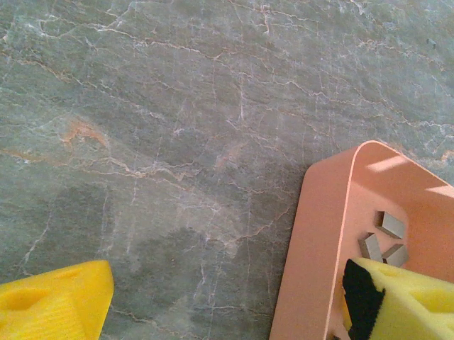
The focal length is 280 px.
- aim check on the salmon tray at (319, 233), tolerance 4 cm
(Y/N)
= N
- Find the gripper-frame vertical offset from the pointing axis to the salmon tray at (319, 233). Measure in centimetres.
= down by 2.2
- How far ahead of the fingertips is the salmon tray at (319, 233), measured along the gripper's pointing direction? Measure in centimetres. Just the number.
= 4.9
